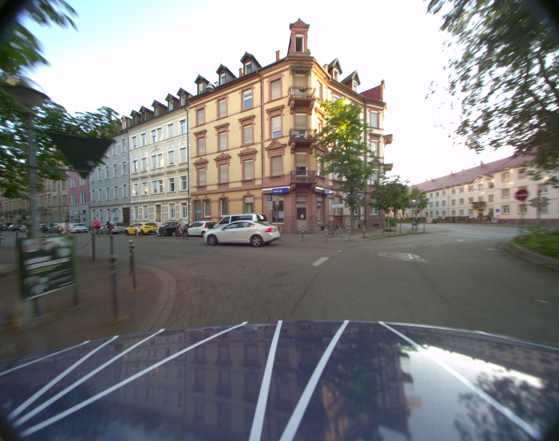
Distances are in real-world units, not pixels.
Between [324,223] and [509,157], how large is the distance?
12.8 metres

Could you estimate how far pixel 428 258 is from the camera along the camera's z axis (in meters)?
7.93

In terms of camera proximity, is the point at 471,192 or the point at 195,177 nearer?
the point at 195,177

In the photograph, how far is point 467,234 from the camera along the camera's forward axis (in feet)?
59.5

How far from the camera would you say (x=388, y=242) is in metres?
13.0

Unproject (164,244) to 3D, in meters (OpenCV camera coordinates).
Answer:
(-7.97, 1.48, 13.46)

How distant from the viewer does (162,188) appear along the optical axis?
87.2ft

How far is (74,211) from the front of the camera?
39557 mm

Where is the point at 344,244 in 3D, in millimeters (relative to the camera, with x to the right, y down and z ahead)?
(3993, 1382, 12222)

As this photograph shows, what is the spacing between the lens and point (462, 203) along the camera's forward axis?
52446mm

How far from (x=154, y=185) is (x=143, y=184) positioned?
96.3 inches

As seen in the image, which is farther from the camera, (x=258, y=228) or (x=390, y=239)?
(x=390, y=239)

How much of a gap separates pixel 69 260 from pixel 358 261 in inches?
305

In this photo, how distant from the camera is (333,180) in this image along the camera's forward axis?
827 inches

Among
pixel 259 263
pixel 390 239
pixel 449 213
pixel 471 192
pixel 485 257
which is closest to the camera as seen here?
pixel 259 263

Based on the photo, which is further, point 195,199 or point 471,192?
point 471,192

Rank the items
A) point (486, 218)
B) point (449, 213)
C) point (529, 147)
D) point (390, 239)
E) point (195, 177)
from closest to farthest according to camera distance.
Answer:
1. point (529, 147)
2. point (390, 239)
3. point (195, 177)
4. point (486, 218)
5. point (449, 213)

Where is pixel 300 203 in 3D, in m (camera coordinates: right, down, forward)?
(1.85, -1.76, 18.33)

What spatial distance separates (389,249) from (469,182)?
193ft

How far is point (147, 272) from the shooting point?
20.9ft

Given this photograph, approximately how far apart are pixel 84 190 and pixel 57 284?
47.5m

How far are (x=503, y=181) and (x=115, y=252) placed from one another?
5684 centimetres

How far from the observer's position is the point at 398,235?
1709 cm
